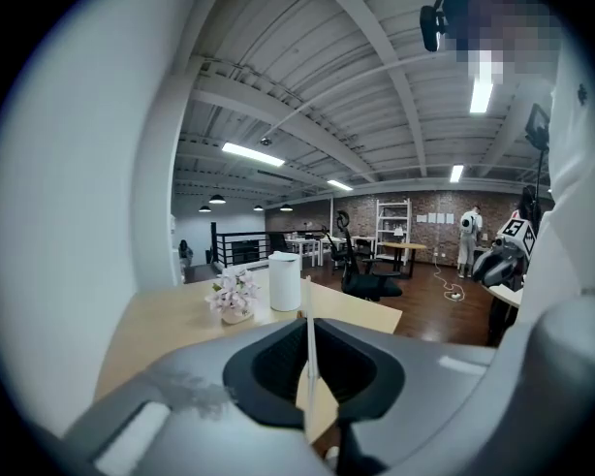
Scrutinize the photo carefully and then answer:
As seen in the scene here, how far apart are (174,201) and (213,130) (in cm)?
331.1

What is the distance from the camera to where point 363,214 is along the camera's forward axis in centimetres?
456.9

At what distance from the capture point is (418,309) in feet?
4.891

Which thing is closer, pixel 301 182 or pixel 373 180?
pixel 373 180

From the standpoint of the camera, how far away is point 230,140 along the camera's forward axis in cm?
257.0

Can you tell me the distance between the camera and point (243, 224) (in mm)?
5723

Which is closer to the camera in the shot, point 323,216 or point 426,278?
point 426,278

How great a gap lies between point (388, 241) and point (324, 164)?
2.958 m

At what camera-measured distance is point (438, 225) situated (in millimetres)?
3045

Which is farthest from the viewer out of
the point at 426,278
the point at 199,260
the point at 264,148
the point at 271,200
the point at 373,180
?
the point at 271,200

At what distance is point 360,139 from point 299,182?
290.2 cm

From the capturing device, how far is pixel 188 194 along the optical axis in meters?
4.435

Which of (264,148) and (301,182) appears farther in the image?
(301,182)

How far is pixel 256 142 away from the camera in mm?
2704

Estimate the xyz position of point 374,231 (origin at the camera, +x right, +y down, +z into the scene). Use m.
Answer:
(2.470, -0.230, 4.358)

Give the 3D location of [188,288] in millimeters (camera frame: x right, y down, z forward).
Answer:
(-606, 274, 681)

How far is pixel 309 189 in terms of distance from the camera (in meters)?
5.439

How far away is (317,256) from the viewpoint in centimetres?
436.1

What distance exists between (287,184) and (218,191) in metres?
2.623

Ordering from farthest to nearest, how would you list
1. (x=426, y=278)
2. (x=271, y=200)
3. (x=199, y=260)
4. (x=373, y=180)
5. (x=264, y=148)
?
(x=271, y=200)
(x=199, y=260)
(x=373, y=180)
(x=264, y=148)
(x=426, y=278)

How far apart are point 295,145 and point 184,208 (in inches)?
167.61

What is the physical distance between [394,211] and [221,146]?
15.992 ft

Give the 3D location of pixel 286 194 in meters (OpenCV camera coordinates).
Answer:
(-0.430, -1.673, 5.482)
